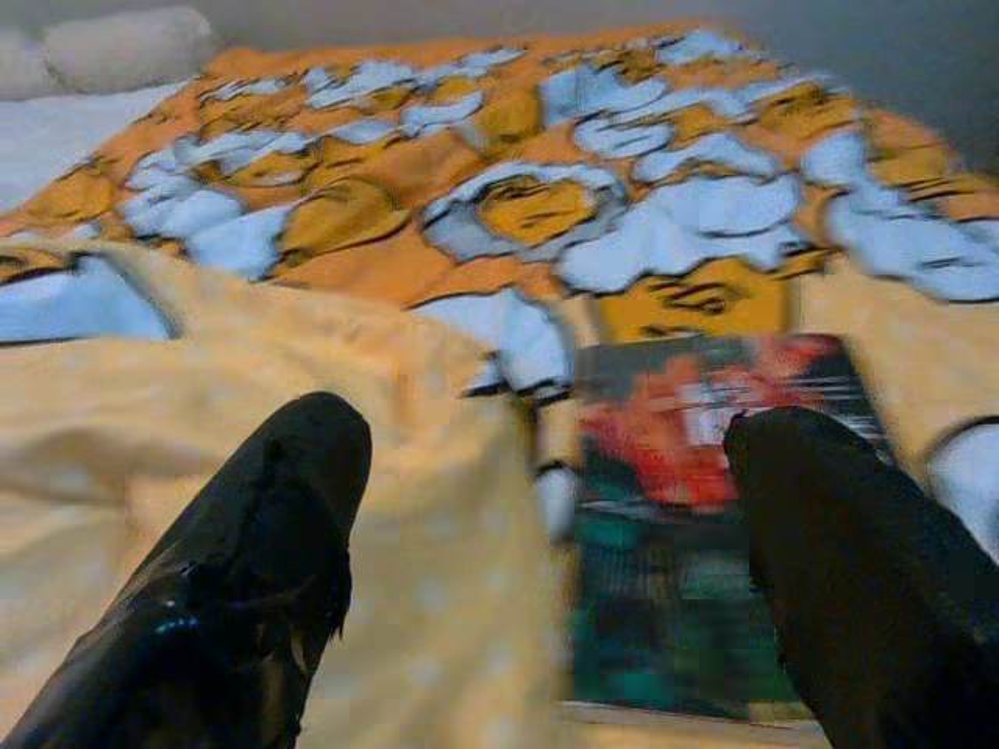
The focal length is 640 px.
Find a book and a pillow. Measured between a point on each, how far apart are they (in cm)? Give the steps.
Book: at (675, 640), depth ~ 22.3 cm
Pillow: at (181, 47), depth ~ 106.9 cm
Difference in the image plane ~ 86.4 cm
Depth difference = 106.9 - 22.3 = 84.6 cm
Total distance = sqrt(difference in the image plane**2 + depth difference**2) = sqrt(86.4**2 + 84.6**2) = 120.9 cm
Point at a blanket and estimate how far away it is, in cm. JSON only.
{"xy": [553, 195], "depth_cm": 54.6}
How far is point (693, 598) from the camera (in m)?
0.234
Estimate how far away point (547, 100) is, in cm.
71.8
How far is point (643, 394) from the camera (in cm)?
32.1
